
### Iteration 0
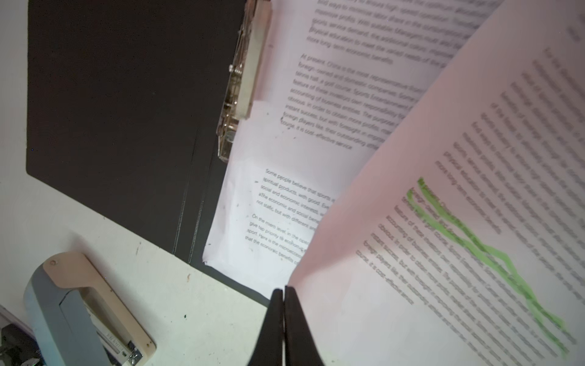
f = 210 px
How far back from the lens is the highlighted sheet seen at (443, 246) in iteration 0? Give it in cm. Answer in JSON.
{"value_cm": 13.6}

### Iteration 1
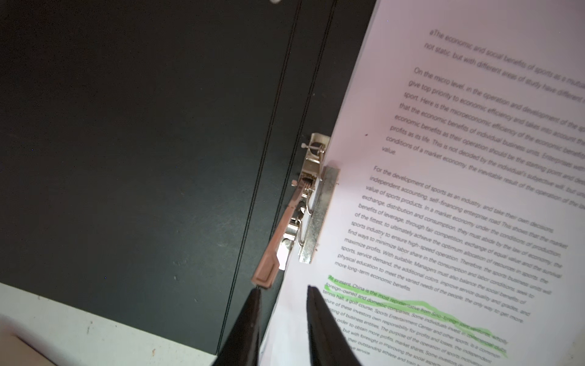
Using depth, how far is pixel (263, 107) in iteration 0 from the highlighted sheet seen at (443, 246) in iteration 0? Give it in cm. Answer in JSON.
{"value_cm": 15.6}

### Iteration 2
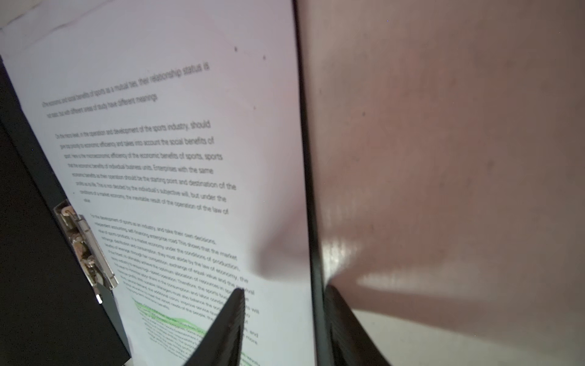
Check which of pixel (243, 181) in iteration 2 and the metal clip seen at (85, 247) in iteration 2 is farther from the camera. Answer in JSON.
{"value": "metal clip seen at (85, 247) in iteration 2"}
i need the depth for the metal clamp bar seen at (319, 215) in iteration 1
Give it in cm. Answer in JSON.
{"value_cm": 15.2}
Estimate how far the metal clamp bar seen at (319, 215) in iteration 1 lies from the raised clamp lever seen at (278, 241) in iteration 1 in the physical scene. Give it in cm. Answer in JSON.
{"value_cm": 5.4}
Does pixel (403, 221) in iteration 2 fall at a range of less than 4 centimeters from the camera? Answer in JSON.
{"value": false}
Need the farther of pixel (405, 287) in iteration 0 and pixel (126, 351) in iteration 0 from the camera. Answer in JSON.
{"value": "pixel (126, 351) in iteration 0"}
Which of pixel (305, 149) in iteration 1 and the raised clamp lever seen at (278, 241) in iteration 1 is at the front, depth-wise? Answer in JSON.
{"value": "raised clamp lever seen at (278, 241) in iteration 1"}
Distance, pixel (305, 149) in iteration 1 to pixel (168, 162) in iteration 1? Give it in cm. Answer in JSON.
{"value_cm": 10.2}
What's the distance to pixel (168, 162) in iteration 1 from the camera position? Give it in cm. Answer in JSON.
{"value_cm": 15.5}
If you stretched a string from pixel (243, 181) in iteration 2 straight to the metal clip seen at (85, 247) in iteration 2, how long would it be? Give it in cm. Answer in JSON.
{"value_cm": 20.4}
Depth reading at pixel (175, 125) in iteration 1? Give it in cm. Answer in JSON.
{"value_cm": 14.8}
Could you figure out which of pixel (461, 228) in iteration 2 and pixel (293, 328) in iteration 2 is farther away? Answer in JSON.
{"value": "pixel (293, 328) in iteration 2"}
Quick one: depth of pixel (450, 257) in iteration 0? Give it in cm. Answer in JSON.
{"value_cm": 13.5}
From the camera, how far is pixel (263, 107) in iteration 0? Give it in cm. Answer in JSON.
{"value_cm": 16.2}
